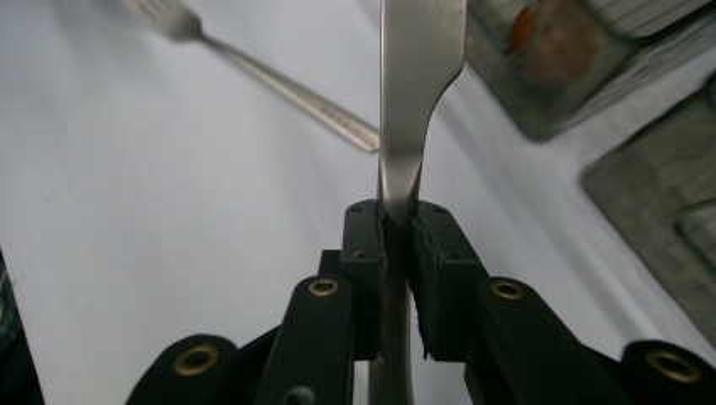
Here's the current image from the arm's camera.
Operator: what is distance of the spot at (26, 220) to the camera
In cm, please. Return JSON.
Robot: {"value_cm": 19.1}
Operator: For this image, determine the depth of the spot at (108, 313). In cm, please. Return JSON.
Robot: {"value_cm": 17.4}
Operator: Give me the depth of the spot at (257, 151). In cm, please. Return JSON.
Robot: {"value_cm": 19.4}
Operator: I want the one farther from the camera, the spot at (43, 194) or the spot at (593, 19). Return JSON.
Robot: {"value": "spot at (43, 194)"}
Operator: Could you check if the spot at (98, 313) is closer to the camera than 8 cm? Return JSON.
Robot: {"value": false}
Operator: depth from camera for the spot at (434, 191)
In cm, please. Return JSON.
Robot: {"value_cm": 18.1}
Operator: How distant is the spot at (26, 220) from the spot at (43, 194) in cm? Return JSON.
Robot: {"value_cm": 1.5}
